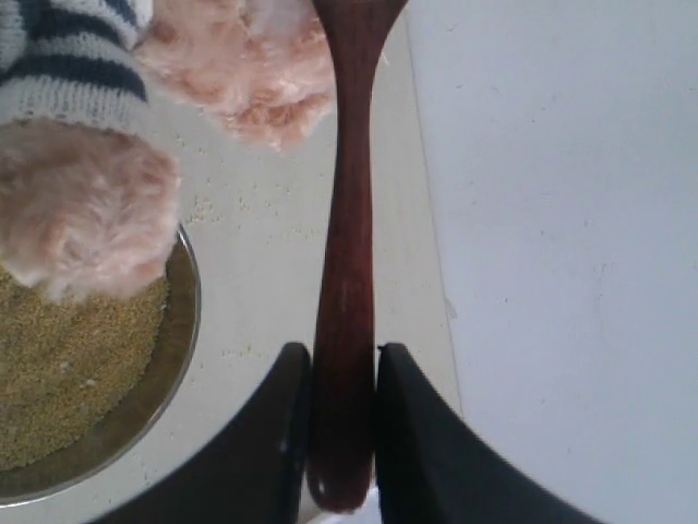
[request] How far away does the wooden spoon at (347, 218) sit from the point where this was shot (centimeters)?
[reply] That's 11.2 centimeters.
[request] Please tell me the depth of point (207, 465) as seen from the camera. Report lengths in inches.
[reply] Roughly 2.8 inches from the viewpoint.
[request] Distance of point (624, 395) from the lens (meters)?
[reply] Close to 0.463 meters.
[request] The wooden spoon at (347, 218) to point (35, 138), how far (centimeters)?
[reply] 8.3 centimeters or so.
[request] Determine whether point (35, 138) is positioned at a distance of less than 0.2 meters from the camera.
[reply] Yes
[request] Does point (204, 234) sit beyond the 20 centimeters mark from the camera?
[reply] Yes
